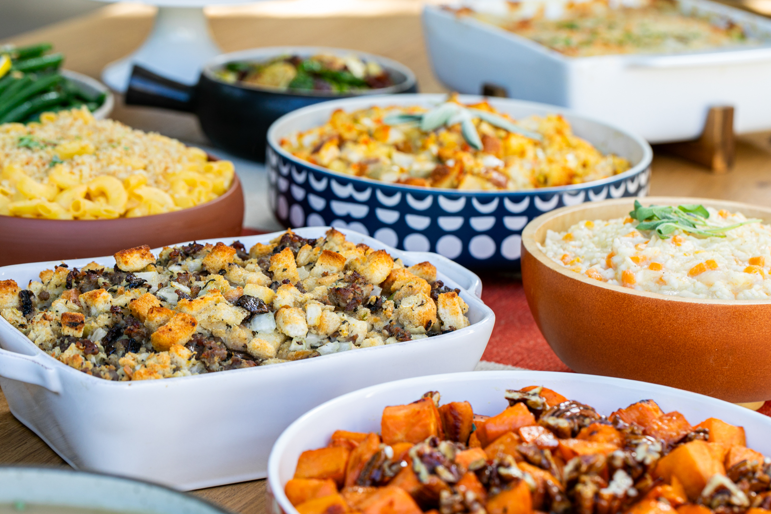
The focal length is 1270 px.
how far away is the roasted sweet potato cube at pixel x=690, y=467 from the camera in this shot It's 23.7 inches away.
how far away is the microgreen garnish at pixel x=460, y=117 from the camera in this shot It's 38.4 inches away.
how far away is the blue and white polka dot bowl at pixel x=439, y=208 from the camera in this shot It's 34.7 inches away.
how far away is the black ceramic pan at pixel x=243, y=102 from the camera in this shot It's 43.6 inches away.
